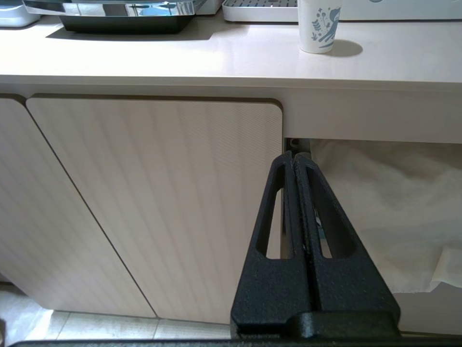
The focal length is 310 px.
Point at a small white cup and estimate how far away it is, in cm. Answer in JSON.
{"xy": [314, 30], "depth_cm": 45.7}
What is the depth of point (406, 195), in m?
0.719
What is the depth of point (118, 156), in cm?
54.2
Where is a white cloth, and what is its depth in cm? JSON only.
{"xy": [459, 208], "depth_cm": 70.4}
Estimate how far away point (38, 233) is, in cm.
74.7
